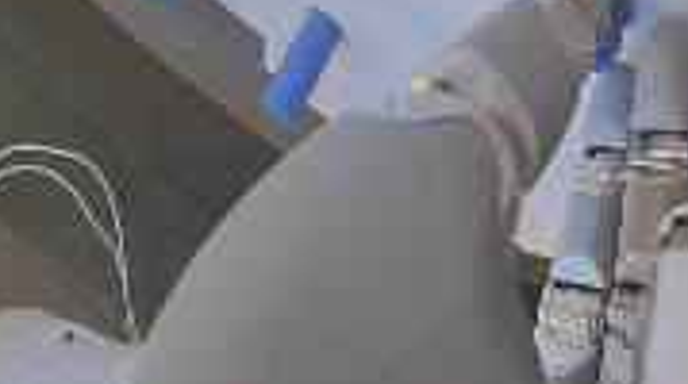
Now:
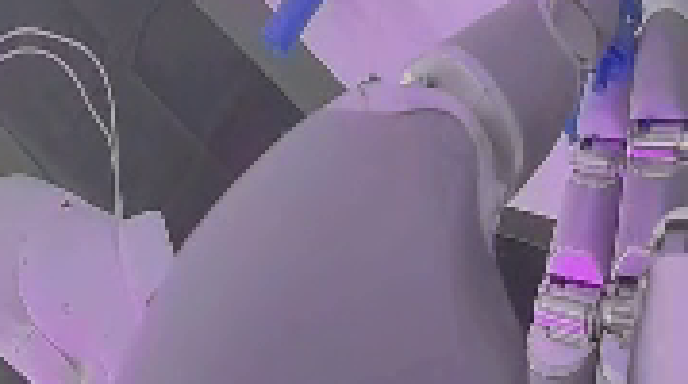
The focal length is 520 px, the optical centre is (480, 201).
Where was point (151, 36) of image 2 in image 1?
[168, 135]
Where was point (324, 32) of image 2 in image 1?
[339, 85]
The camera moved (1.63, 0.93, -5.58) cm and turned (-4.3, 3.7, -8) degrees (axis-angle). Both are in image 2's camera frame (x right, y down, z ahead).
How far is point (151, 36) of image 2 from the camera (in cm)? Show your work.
In image 1: (168, 135)
Lens distortion: too large to triangulate
Estimated depth ≈ 118.5 cm
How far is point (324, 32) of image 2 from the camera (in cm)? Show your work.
In image 1: (339, 85)
Lens distortion: too large to triangulate
Estimated depth ≈ 31.6 cm
